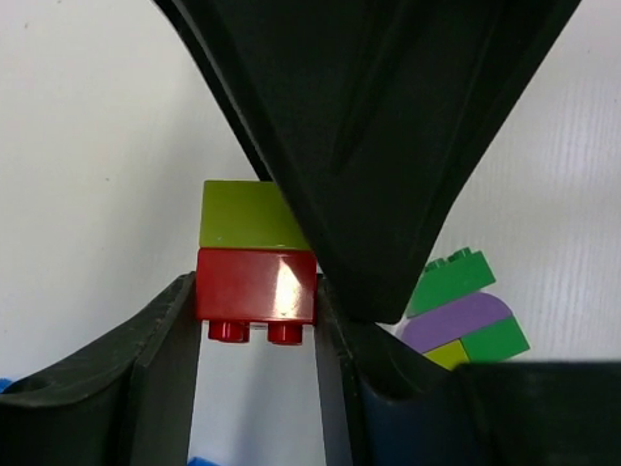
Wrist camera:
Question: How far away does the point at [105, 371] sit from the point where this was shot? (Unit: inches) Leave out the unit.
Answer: 3.1

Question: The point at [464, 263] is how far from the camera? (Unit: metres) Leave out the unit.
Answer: 0.287

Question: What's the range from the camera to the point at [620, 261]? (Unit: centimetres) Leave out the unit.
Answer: 31.4

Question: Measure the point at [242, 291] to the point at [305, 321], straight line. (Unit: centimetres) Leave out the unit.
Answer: 1.8

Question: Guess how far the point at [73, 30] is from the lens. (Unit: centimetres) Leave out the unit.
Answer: 36.0

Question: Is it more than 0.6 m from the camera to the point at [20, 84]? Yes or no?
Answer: no

